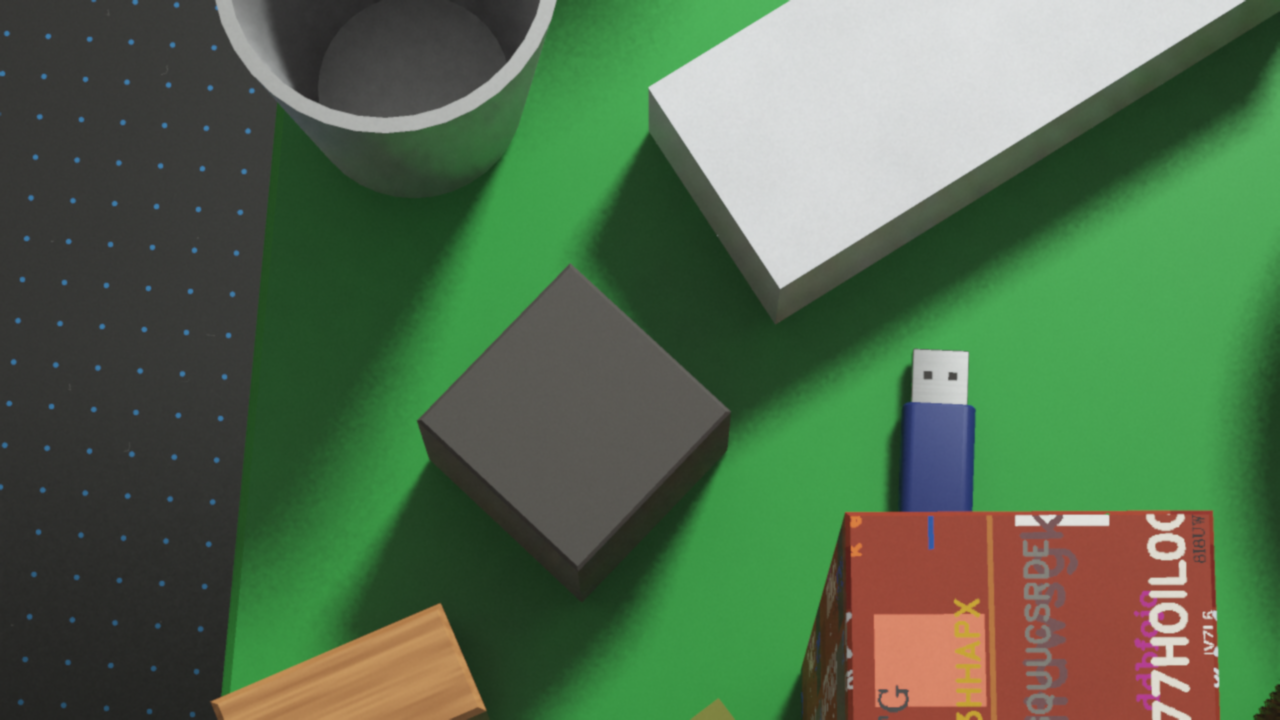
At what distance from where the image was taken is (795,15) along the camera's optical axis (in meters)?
0.828

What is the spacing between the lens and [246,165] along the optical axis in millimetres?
1655

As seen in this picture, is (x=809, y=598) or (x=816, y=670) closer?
(x=816, y=670)

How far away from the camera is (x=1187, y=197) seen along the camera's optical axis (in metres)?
0.855

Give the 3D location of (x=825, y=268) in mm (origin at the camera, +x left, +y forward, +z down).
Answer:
(-39, 825, -19)

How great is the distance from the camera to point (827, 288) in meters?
0.847

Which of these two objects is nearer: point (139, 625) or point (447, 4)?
point (447, 4)

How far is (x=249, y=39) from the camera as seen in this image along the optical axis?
2.537 ft

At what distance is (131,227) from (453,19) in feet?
2.654

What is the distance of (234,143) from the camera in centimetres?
165.7

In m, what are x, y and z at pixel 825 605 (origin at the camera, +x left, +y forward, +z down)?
(-0.033, 0.711, 0.044)

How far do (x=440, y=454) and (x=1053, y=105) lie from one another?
146 mm

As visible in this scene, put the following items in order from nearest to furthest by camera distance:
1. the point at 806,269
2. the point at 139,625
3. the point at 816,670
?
the point at 816,670 < the point at 806,269 < the point at 139,625

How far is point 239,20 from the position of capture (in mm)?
771

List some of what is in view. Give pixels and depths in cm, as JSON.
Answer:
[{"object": "USB stick", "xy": [937, 435], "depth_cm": 83.6}]

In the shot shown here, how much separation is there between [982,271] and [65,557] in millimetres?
836

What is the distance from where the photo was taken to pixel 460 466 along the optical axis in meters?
0.806

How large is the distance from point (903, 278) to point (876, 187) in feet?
0.123
